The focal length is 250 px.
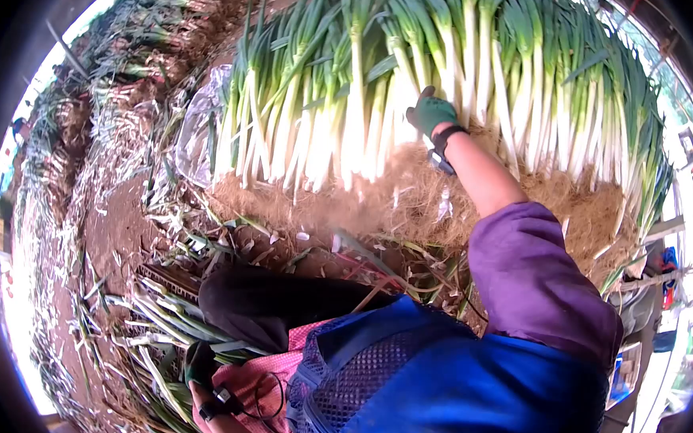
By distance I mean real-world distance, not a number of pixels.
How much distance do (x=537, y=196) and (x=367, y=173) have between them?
1.639 ft

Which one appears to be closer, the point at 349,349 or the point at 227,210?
the point at 349,349

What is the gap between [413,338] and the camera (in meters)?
0.253

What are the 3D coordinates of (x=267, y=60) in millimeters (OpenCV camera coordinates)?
(-296, -568, 729)

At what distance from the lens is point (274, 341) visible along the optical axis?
1.352 ft

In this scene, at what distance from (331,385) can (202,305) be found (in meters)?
0.339

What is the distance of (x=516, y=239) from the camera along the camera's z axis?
0.669ft

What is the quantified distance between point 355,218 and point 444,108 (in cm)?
48.5

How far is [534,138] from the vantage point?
18.35 inches

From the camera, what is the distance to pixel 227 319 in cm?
40.2

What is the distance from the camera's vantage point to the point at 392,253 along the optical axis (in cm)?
91.6

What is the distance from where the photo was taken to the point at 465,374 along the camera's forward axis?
15.3cm

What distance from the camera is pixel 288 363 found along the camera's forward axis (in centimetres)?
40.3

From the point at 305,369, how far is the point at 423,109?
1.756 feet

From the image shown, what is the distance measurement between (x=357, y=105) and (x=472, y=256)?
1.780ft

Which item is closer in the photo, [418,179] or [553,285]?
[553,285]

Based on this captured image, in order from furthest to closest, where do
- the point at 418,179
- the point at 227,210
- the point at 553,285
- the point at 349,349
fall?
the point at 227,210, the point at 418,179, the point at 349,349, the point at 553,285

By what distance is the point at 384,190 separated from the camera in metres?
0.630

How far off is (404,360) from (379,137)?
0.555 meters

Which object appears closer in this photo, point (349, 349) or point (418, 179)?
point (349, 349)

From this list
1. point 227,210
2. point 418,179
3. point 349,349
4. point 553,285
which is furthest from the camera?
point 227,210

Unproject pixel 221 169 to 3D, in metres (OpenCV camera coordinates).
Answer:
(-0.470, -0.178, 0.824)

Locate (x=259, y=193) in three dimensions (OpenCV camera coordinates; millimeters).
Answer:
(-288, -78, 770)
